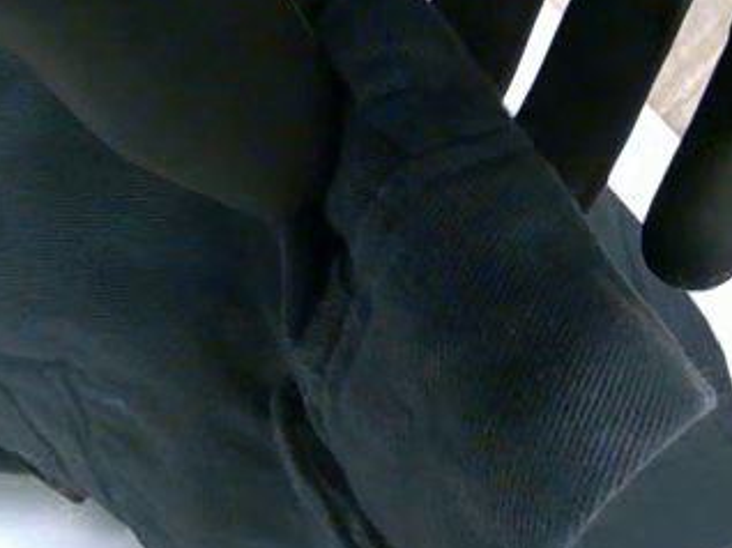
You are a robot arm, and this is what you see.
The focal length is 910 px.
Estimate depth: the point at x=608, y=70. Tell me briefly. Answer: The camera is 5.6 inches from the point at x=608, y=70.
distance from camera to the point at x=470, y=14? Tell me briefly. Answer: Its depth is about 5.9 inches.
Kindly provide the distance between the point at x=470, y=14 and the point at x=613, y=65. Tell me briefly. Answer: Approximately 1.0 inches.
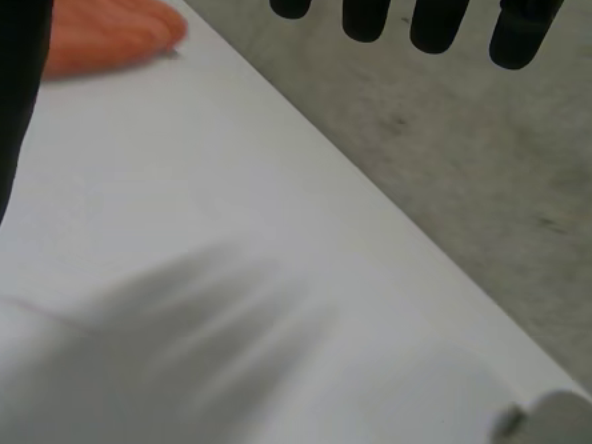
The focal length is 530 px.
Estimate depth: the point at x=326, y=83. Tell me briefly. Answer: The camera is 26.6 inches from the point at x=326, y=83.
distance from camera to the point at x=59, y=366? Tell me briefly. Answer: Its depth is about 8.0 inches.
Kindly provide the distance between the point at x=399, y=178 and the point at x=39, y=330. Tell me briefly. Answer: Approximately 20.4 inches.
